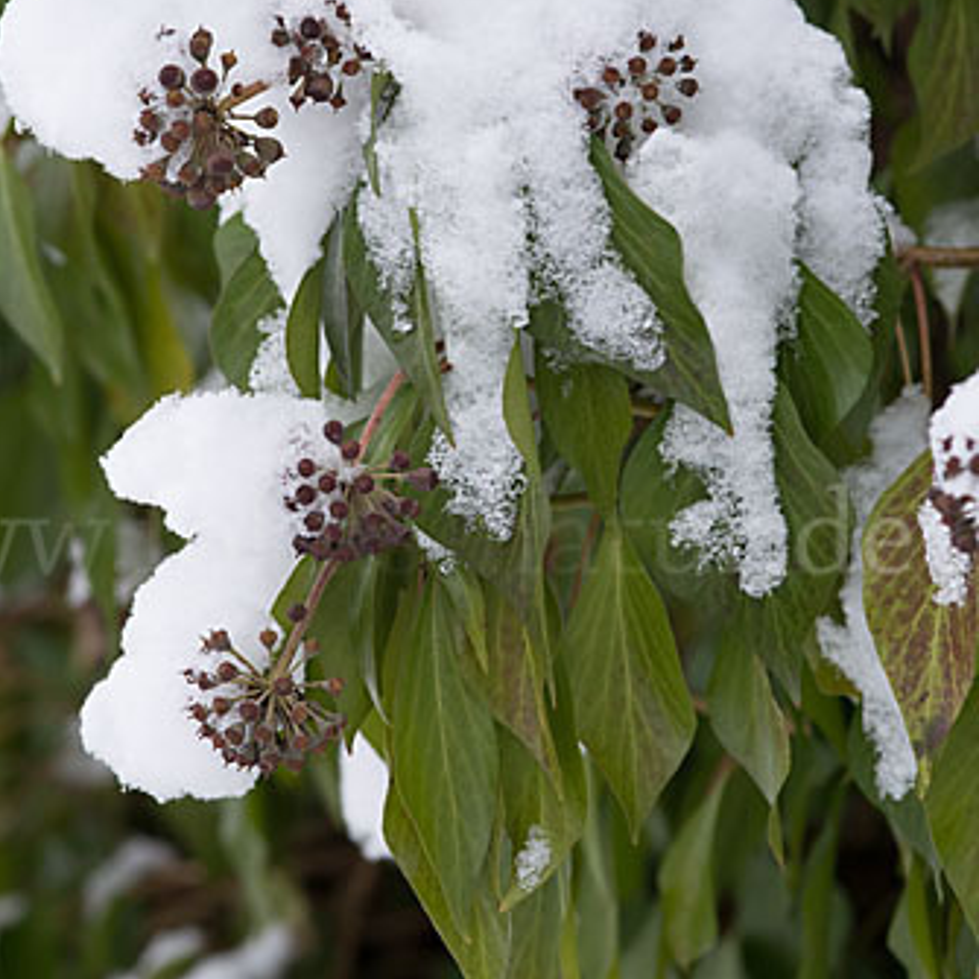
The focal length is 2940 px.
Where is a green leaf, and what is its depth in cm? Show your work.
Position in the image: (445, 749)
Edge pixels: (425, 583), (466, 933)
Apparent size = sqrt((466 - 425)**2 + (933 - 583)**2) = 352 px
Real size ~ 7.8 cm
Distance = focal length * real size / apparent size = 2940 * 7.8 / 352 = 65.1 cm
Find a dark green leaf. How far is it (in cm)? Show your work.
Position in the image: (626, 676)
Edge pixels: (606, 524), (638, 831)
Apparent size = sqrt((638 - 606)**2 + (831 - 524)**2) = 309 px
Real size ~ 7.1 cm
Distance = focal length * real size / apparent size = 2940 * 7.1 / 309 = 67.6 cm
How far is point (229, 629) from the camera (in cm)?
66.3
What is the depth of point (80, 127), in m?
0.649
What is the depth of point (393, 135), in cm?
64.3
